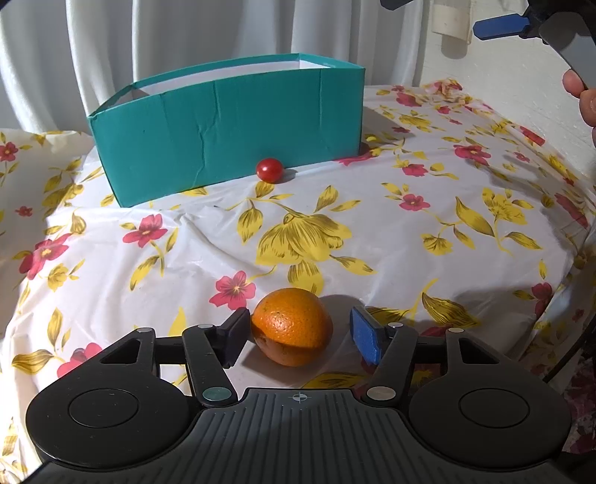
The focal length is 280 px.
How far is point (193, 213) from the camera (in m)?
0.246
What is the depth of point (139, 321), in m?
0.164
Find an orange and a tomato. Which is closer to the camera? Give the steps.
Orange: at (292, 326), depth ≈ 12.0 cm
Tomato: at (269, 169), depth ≈ 26.8 cm
Comparison: 12.0 < 26.8
Answer: orange
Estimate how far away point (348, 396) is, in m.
0.060
